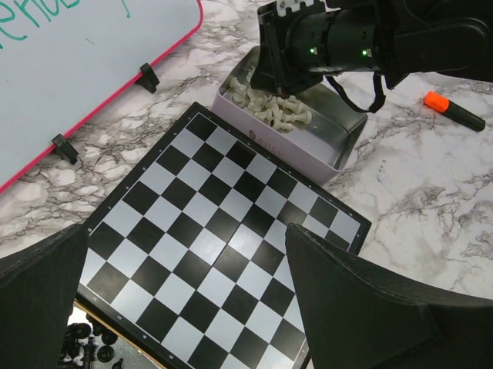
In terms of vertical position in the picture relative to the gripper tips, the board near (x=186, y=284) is further down.
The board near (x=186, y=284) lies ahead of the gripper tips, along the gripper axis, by 0.07 metres.
